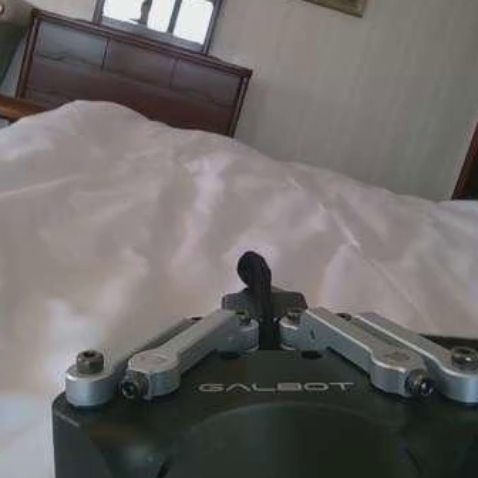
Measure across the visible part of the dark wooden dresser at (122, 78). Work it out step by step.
True span ≈ 114.0 cm
Edge pixels: (26, 53), (241, 109)
Span in pixels = √((241 − 26)² + (109 − 53)²) = 222 px
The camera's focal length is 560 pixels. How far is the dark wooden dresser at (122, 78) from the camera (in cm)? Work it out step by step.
Distance = focal length × true span ÷ span in pixels = 560 × 114.0 ÷ 222 = 287.6 cm
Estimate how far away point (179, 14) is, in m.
3.339
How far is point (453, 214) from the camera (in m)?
1.283
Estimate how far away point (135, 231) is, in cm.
49.6
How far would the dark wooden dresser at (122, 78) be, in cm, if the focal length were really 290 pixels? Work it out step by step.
Distance = focal length × true span ÷ span in pixels = 290 × 114.0 ÷ 222 = 148.9 cm
